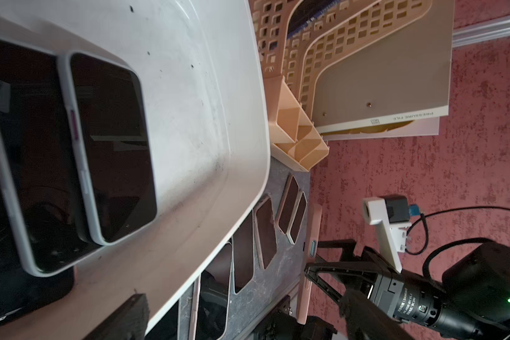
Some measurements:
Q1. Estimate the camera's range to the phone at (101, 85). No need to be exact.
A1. Its depth is about 17 centimeters.

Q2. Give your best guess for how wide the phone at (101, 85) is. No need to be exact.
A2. 7 centimeters

